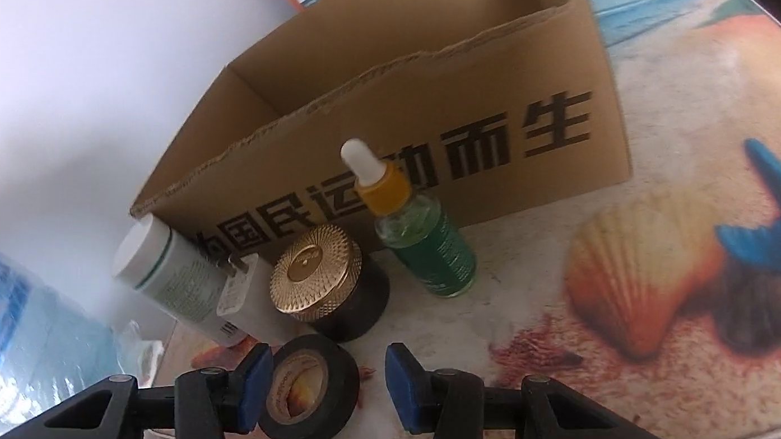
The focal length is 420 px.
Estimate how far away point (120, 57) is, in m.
0.891
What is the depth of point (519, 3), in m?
0.282
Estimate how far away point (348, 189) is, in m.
0.219
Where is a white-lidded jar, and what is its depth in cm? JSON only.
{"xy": [157, 261], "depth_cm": 25.0}
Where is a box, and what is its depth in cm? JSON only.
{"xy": [461, 56], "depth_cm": 14.1}
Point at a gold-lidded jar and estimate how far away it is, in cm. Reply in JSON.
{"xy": [325, 281], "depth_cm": 21.1}
